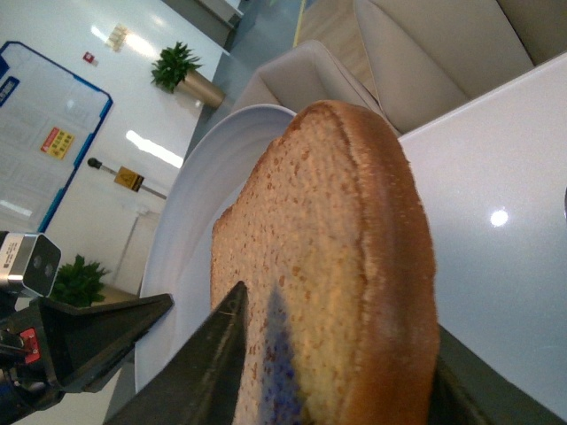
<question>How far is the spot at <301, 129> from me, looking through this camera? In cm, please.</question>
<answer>About 10.1 centimetres</answer>
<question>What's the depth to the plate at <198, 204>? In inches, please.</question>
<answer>About 10.4 inches</answer>
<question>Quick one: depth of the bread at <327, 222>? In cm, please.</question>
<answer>About 7.8 centimetres</answer>
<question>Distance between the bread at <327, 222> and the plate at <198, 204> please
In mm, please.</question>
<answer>About 201 millimetres</answer>
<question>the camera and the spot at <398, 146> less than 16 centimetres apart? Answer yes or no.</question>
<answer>Yes</answer>
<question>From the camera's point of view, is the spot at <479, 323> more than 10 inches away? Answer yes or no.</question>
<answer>Yes</answer>
